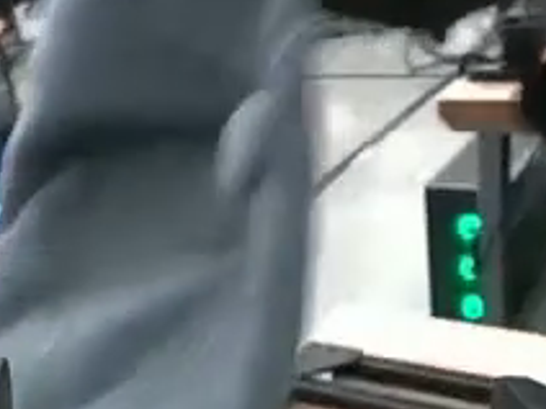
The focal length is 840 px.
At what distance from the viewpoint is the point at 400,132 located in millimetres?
4435

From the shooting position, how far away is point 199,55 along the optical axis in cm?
20.3

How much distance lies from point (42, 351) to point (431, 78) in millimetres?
5161

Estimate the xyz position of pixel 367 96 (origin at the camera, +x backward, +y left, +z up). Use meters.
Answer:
(-5.040, -0.545, 0.629)

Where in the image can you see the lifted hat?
(155, 266)

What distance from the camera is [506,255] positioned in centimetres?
183.5

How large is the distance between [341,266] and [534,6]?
2.837 m

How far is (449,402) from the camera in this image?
74.7 cm

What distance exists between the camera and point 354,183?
3816 mm

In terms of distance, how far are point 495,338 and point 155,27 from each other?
708mm

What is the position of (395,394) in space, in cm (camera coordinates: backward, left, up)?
(-76.5, -11.2, -17.6)

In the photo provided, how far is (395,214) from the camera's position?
11.260 ft

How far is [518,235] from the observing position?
189.9cm

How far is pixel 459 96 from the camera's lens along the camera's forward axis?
1.713 metres
